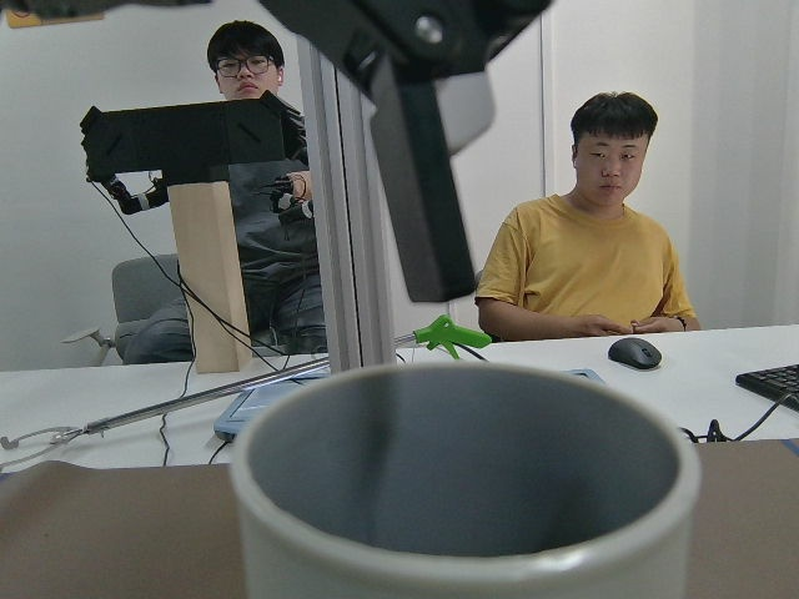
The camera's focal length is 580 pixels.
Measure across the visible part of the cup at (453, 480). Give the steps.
Real size ≈ 9.3 cm
Edges: (232, 480), (699, 480)
Apparent size = 699 − 232 = 467 px
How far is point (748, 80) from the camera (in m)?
2.278
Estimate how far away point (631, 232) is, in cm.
152.3
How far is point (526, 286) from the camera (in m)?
1.528
